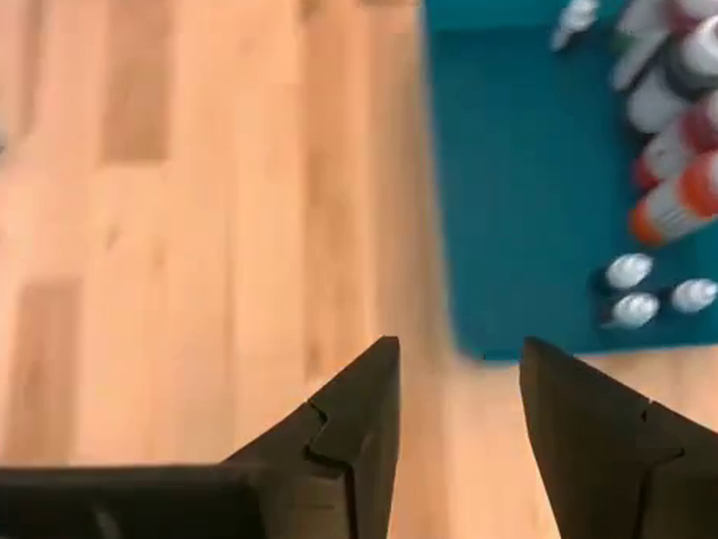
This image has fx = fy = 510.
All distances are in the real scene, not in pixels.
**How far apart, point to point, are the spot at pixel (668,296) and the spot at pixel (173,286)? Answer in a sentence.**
As the crow flies, the spot at pixel (668,296) to the spot at pixel (173,286) is 31.5 centimetres.

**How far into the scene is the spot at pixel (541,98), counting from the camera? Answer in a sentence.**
The camera sees the spot at pixel (541,98) at a depth of 34.5 centimetres.

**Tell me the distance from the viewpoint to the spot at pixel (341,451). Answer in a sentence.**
The depth of the spot at pixel (341,451) is 6.2 centimetres.

